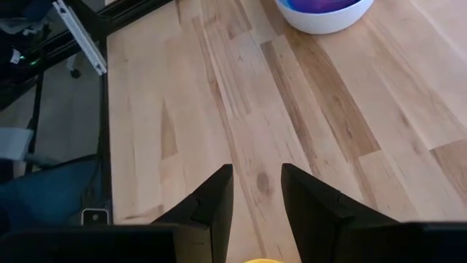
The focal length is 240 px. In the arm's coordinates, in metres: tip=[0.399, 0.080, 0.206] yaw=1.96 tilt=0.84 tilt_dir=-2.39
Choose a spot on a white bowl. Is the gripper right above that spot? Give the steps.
White bowl: at (326, 23)
Where the gripper would land: (311, 212)
Error right in the image ≈ 0.055 m
Error up in the image ≈ 0.248 m
Image right, in the arm's axes = (cos(yaw), sin(yaw)) = (cos(1.96), sin(1.96)) = (-0.379, 0.925)
Image up, in the arm's axes = (-sin(yaw), cos(yaw)) = (-0.925, -0.379)
Move = error right · image right + error up · image up = 0.055 · (-0.379, 0.925) + 0.248 · (-0.925, -0.379) = (-0.250, -0.043) m
Goal = tip + move = (0.399, 0.080) + (-0.250, -0.043) = (0.149, 0.037) m
Distance to move = √((-0.250)² + (-0.043)²) = 0.254 m
Lined up (within 0.02 m)? 0.254 ≥ 0.02, so no
